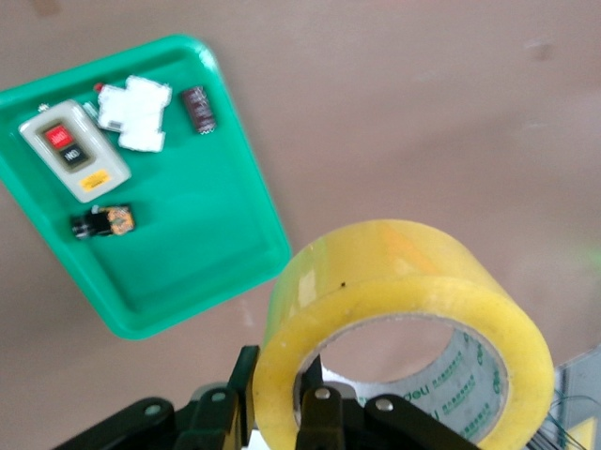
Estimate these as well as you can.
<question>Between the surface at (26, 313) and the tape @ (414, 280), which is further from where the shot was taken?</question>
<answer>The surface at (26, 313).</answer>
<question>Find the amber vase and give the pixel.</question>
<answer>Not in the image.</answer>
